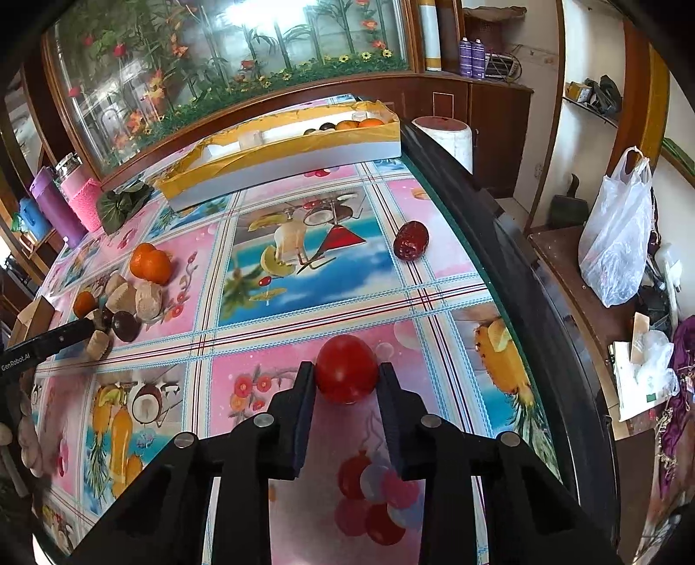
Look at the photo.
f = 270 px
gripper aperture needed for the smooth round red tomato located at (x=346, y=367)?
Answer:
0.028 metres
Need depth of the smooth round red tomato located at (x=346, y=367) from the camera.
Answer:
0.109 metres
